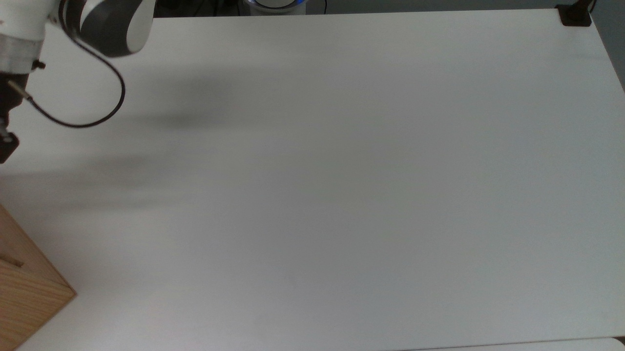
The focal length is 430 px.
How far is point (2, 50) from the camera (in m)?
0.518
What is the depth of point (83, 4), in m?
0.559
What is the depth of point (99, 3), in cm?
55.9
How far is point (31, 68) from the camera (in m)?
0.560
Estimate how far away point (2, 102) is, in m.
0.556
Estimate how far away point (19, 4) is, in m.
0.503
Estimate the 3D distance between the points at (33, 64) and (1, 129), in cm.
9.6
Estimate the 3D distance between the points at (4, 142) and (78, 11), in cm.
19.4
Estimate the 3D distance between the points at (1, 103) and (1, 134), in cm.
4.1
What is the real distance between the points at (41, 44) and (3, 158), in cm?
16.4
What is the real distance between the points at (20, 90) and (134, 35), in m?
0.163
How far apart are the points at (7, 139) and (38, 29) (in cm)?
14.7
